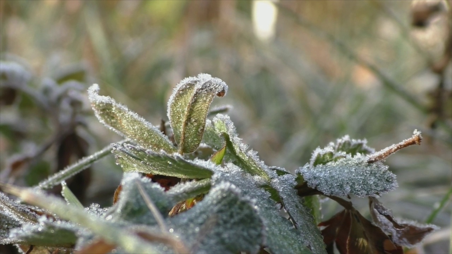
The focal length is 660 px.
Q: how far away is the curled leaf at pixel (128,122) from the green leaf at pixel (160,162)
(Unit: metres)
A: I get 0.019 m.
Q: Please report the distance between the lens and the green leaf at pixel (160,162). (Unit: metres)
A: It's 0.148 m away.
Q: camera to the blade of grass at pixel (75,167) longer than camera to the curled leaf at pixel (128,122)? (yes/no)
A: yes
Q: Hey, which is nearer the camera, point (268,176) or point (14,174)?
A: It's point (268,176).
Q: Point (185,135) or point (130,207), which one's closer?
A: Should be point (130,207).
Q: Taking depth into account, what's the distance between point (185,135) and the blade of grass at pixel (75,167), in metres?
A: The distance is about 0.045 m.
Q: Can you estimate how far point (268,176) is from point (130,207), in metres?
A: Somewhere around 0.038 m.
